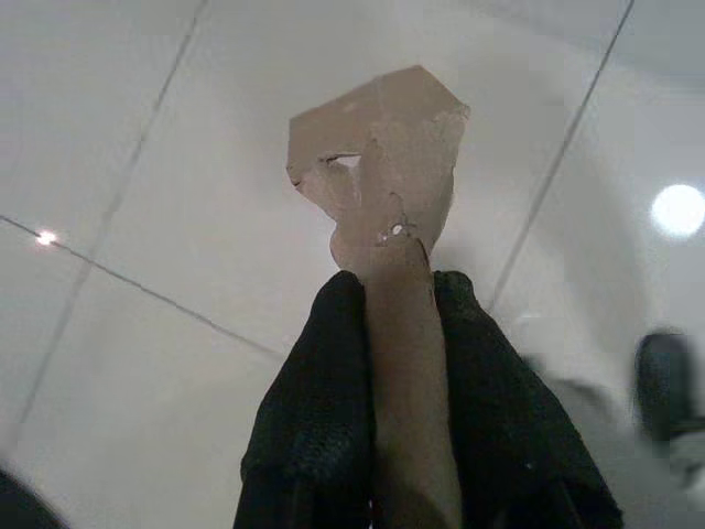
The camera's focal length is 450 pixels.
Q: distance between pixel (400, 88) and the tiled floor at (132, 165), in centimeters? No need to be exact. 66 cm.
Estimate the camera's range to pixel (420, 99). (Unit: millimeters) 115 mm.
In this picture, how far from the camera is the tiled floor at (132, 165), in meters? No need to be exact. 0.67 m.
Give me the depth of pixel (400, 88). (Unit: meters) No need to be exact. 0.12 m.
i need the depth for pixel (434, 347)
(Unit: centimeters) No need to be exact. 7 cm.
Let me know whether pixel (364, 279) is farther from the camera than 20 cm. No.
